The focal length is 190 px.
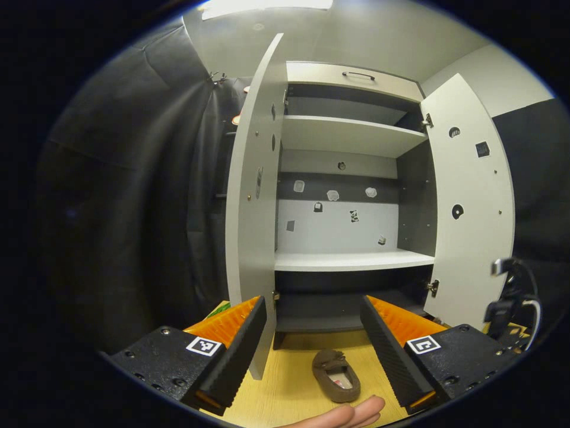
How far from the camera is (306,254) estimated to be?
629mm

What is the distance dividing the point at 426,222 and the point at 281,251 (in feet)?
1.65

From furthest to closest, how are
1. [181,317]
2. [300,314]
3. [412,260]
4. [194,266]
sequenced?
[194,266]
[181,317]
[300,314]
[412,260]

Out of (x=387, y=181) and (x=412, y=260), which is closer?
(x=412, y=260)

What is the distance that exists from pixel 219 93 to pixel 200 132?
31.3 centimetres

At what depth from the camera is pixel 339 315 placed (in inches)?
17.85

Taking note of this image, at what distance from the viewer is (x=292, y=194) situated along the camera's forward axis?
682 millimetres

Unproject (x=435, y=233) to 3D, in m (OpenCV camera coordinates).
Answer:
(0.416, 0.063, 0.405)

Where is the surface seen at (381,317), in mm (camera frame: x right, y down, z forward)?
(60, 77, 94)

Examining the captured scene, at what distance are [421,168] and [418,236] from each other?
25.6 cm

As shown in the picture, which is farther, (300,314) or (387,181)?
(387,181)

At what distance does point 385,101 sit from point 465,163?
38.1 centimetres

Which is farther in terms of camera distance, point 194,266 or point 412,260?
point 194,266

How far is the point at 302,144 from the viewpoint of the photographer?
0.64 m

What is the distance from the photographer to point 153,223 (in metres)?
0.52

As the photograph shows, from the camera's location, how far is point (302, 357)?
377 millimetres

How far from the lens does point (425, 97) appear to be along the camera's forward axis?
1.316 feet

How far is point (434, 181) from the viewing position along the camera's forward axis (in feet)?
1.36

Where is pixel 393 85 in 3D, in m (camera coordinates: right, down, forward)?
(0.349, -0.515, 0.428)

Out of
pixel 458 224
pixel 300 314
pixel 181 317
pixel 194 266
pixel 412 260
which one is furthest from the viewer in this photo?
pixel 194 266

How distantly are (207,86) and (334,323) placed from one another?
1288mm

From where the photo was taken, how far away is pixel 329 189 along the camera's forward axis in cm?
67.3

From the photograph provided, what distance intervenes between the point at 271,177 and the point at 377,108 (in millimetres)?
534
